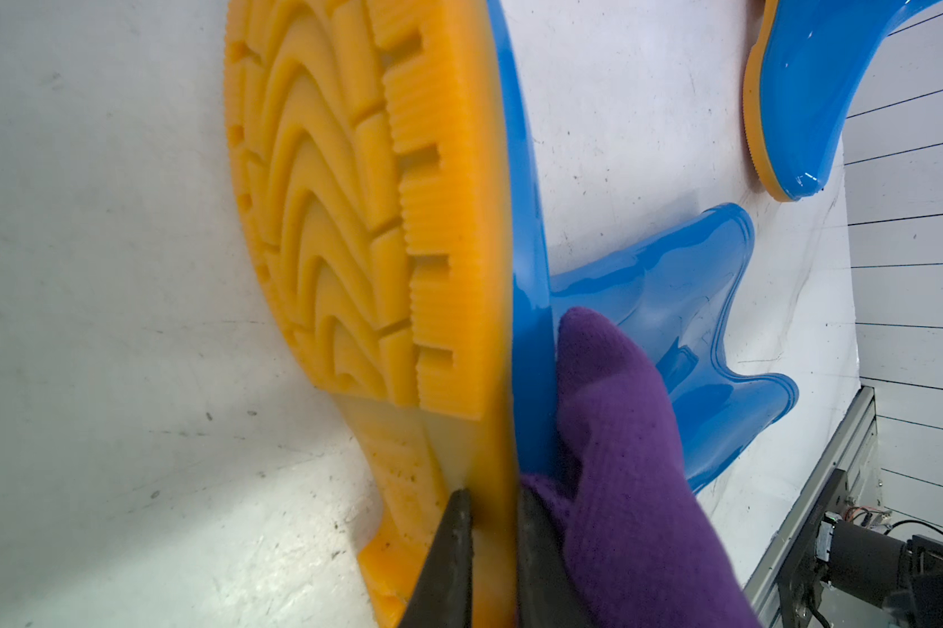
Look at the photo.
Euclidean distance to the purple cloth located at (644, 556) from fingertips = 4.4 centimeters
